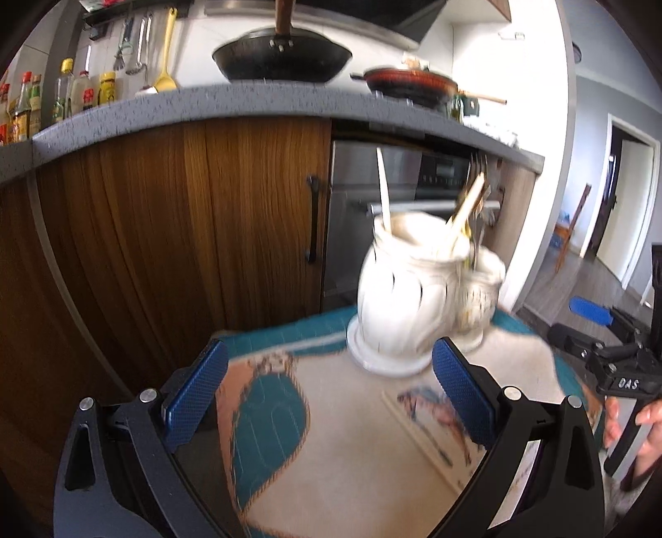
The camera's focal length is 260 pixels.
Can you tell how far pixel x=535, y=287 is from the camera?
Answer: 1405 millimeters.
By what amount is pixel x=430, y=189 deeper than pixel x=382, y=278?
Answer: 310 millimeters.
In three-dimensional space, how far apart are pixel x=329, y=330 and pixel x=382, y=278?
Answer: 132 millimeters.
